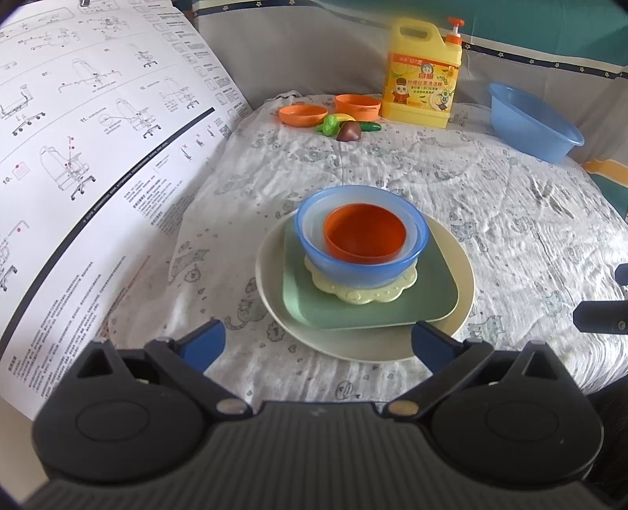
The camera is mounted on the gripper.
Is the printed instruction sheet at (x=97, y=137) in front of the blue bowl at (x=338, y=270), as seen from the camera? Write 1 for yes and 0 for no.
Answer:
0
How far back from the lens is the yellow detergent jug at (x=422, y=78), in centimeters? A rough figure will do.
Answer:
47cm.
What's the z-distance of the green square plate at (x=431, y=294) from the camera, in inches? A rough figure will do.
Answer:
9in.
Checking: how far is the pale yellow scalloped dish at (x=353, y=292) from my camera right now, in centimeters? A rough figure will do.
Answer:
22cm.
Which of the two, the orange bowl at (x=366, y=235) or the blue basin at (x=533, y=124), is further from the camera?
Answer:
The blue basin.
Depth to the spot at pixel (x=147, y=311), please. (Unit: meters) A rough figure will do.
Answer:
0.23m.
